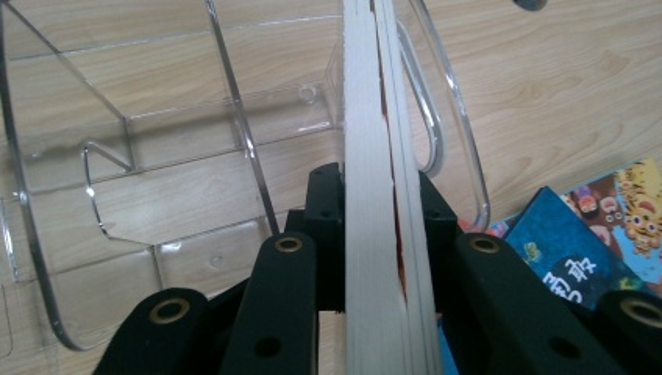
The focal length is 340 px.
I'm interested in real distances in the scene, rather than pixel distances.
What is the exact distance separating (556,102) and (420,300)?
1.122 feet

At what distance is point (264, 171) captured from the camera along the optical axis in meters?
0.263

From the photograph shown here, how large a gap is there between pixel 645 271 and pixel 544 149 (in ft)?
0.426

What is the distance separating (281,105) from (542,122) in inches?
9.67

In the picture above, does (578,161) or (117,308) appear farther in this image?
(578,161)

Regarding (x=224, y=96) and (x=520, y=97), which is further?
(x=520, y=97)

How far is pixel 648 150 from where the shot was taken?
1.110ft

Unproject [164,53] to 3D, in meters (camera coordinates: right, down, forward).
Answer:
(-0.132, -0.106, 0.268)

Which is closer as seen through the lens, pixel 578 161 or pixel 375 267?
pixel 375 267

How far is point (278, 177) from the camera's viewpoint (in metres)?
0.265

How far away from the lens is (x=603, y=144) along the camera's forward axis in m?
0.329

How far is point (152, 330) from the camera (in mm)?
54

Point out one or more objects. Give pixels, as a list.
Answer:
- clear plastic book stand (156, 141)

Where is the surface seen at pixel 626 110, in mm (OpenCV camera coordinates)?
(302, -79, 343)

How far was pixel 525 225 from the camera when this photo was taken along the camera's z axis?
0.264 meters

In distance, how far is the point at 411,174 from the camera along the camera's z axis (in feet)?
0.287

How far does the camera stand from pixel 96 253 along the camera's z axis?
0.232 m

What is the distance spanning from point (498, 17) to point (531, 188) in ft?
0.566
